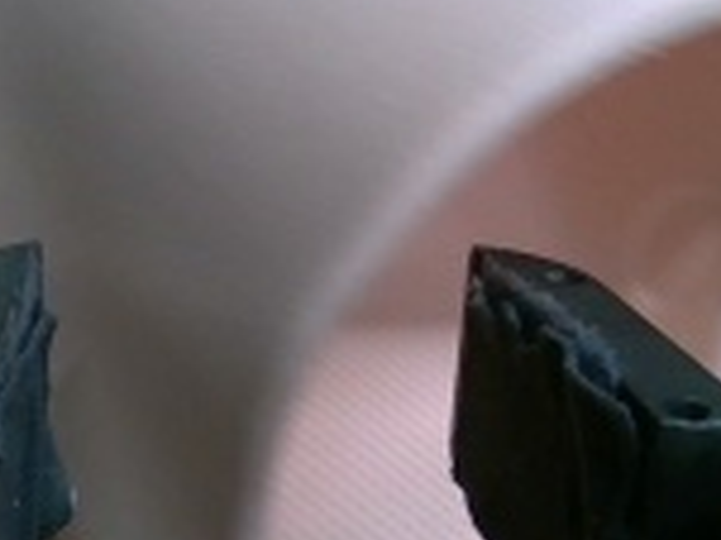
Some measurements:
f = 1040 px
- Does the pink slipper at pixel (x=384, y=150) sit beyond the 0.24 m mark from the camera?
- no
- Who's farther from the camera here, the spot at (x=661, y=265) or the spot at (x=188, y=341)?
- the spot at (x=661, y=265)
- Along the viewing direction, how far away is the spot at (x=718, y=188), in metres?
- approx. 0.157 m
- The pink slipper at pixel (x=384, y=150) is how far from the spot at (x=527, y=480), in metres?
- approx. 0.033 m
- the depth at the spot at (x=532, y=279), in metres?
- approx. 0.101 m
